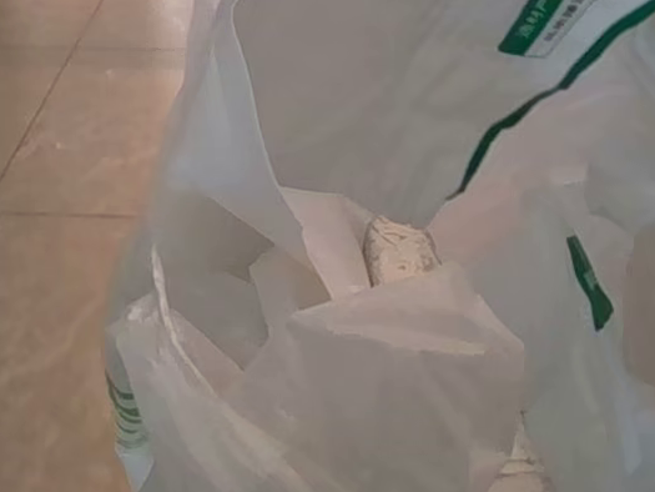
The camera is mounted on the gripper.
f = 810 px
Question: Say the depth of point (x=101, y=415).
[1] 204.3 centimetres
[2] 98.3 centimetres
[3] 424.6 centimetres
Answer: 2

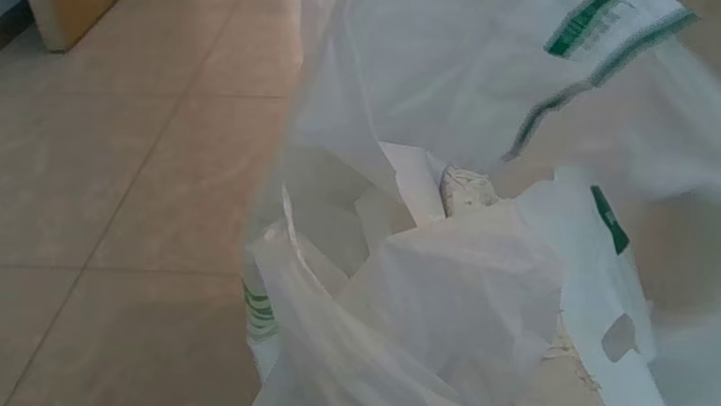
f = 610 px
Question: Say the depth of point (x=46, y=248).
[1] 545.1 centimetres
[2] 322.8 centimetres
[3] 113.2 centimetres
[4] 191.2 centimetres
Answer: 3

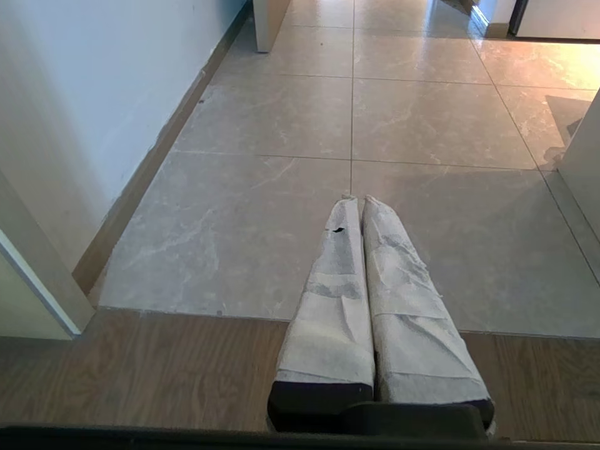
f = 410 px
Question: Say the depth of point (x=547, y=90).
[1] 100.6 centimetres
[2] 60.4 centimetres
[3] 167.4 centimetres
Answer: 3

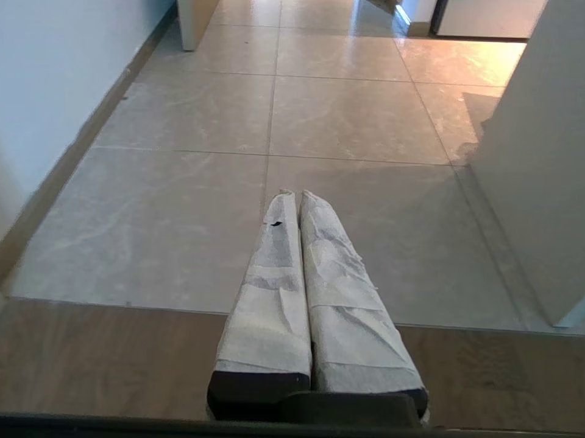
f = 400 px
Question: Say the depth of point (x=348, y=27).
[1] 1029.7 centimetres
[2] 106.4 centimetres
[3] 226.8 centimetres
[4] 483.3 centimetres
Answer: 3

